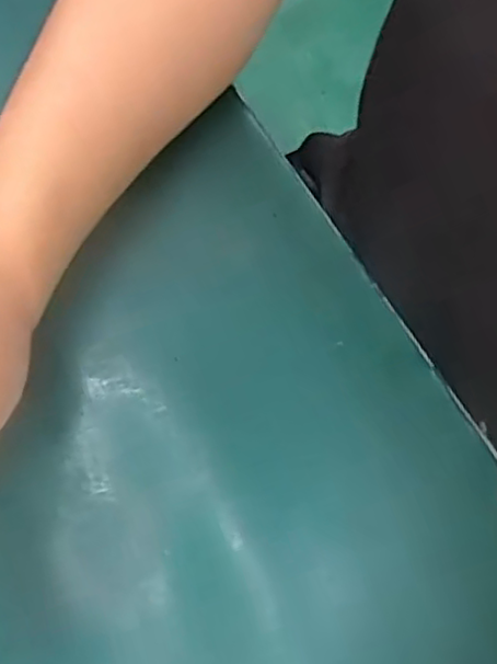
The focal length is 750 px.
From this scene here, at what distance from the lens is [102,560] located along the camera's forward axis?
12.20 inches

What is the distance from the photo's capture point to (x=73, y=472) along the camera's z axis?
31.2cm

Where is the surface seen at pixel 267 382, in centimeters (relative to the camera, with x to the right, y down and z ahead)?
(0.8, 2.2, 33.1)

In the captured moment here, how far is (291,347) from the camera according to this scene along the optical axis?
0.33 meters

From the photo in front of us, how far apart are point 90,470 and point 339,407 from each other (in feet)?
0.36

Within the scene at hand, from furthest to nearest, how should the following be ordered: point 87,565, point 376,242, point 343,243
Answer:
point 376,242, point 343,243, point 87,565

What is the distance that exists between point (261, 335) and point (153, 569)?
0.356ft

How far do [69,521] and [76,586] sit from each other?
26 mm

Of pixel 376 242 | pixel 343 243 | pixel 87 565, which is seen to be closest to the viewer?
pixel 87 565

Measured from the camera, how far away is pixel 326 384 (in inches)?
13.12

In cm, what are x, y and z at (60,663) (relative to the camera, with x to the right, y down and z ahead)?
(-7.6, 13.3, 30.2)

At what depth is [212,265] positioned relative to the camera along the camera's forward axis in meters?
0.34

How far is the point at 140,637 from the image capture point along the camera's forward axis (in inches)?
12.06

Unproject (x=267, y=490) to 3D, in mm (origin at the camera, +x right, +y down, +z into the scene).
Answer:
(8, 68, 327)

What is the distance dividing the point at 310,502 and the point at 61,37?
22.1cm

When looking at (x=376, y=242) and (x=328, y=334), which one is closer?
(x=328, y=334)

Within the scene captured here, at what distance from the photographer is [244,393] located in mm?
330

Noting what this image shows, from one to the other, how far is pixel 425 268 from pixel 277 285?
0.10 m

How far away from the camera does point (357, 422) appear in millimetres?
332

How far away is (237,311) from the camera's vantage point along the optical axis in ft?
1.09

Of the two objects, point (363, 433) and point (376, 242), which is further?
point (376, 242)

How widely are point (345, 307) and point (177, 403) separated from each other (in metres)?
0.09
